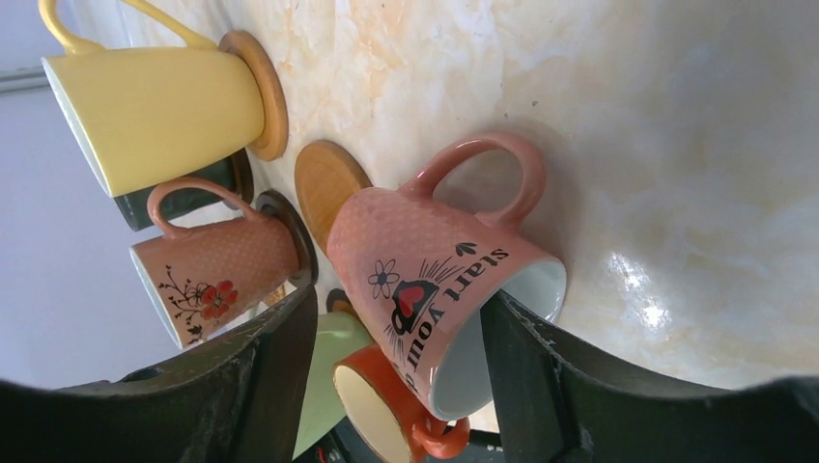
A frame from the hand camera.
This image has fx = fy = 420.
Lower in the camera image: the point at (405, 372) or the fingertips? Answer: the point at (405, 372)
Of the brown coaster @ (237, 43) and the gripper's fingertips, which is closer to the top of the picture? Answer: the brown coaster @ (237, 43)
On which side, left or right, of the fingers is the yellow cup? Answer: left
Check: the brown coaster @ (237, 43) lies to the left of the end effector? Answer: yes
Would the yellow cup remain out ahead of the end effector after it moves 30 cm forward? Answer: no
